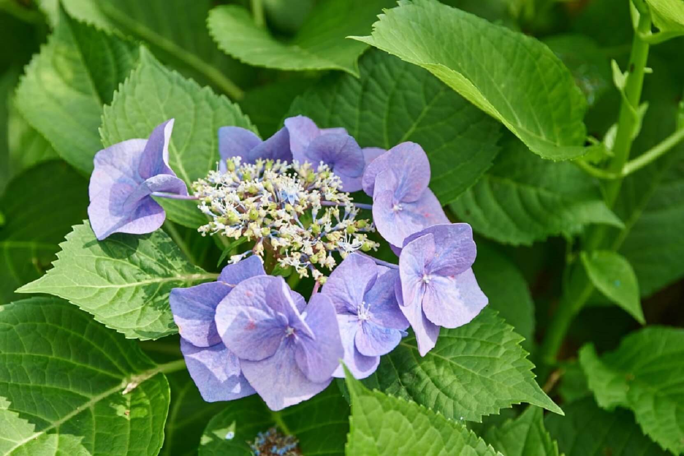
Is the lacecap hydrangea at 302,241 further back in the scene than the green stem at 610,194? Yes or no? No.
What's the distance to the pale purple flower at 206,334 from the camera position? Estimated at 32.2cm.
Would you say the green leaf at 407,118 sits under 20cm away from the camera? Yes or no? No.
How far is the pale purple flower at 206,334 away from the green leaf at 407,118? Somewhere around 12.4cm.
